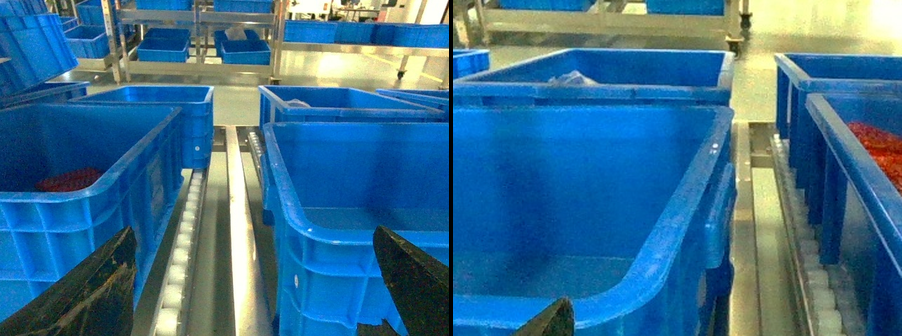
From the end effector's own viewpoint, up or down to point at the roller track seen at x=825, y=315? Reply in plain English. Seen from the hand camera, aiming at the roller track seen at x=825, y=315 calls for a shift down.
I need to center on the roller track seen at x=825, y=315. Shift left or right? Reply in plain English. To reach the roller track seen at x=825, y=315, the hand has to go right.
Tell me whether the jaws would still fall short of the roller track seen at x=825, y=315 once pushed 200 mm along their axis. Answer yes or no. yes
